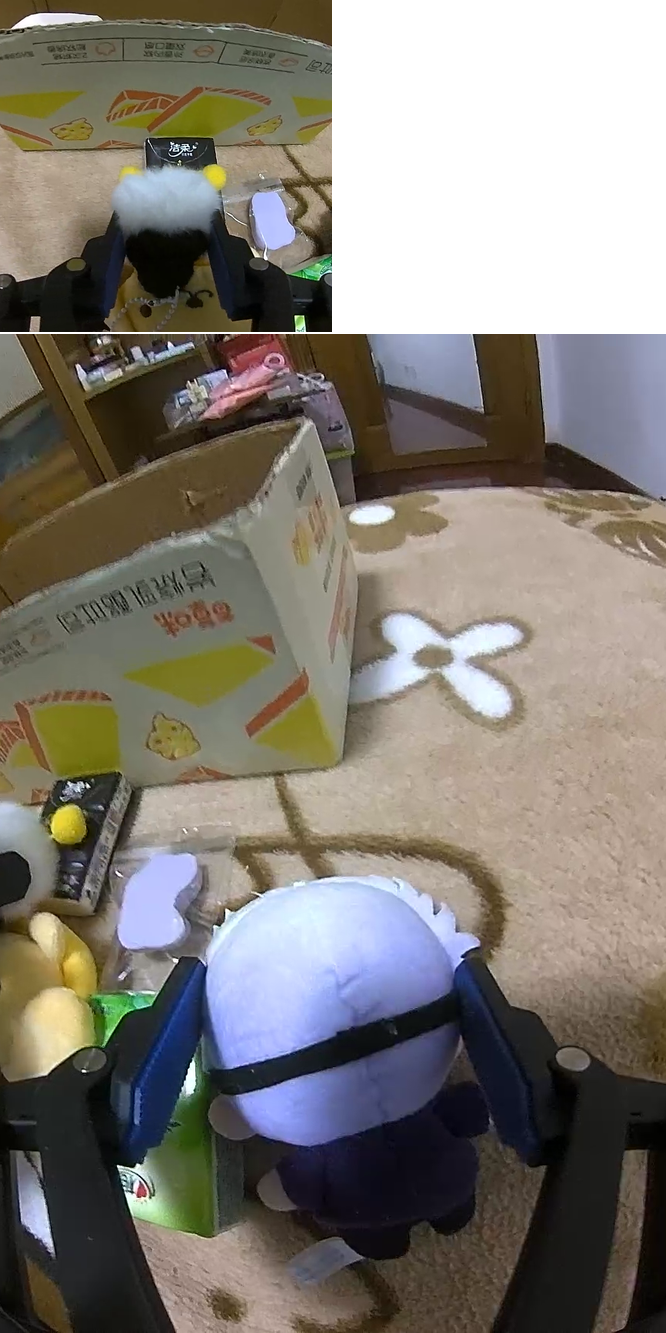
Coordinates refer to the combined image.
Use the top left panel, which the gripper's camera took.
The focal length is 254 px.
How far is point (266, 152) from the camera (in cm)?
19.3
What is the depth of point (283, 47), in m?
0.09
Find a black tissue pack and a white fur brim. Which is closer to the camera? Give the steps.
Black tissue pack: at (179, 151), depth ≈ 16.1 cm
White fur brim: at (166, 204), depth ≈ 10.8 cm
Comparison: 10.8 < 16.1
Closer: white fur brim
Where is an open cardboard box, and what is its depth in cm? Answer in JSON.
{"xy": [170, 81], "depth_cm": 11.4}
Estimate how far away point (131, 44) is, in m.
0.09
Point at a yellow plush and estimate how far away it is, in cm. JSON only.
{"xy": [174, 320], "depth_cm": 10.1}
